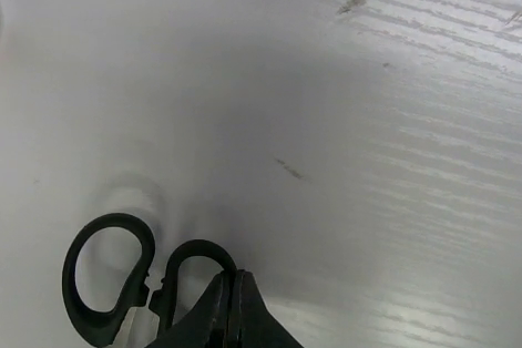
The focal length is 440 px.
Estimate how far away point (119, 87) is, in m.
0.146
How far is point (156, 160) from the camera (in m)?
0.151
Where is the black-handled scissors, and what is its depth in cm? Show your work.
Position in the image: (99, 327)
Edges: (96, 347), (115, 213)
Size in pixels = √((115 − 96)² + (347 − 213)²) = 135 px
Actual size ≈ 4.9 cm
Distance = focal length × actual size ÷ size in pixels = 440 × 4.9 ÷ 135 = 16.0 cm
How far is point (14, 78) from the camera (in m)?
0.153
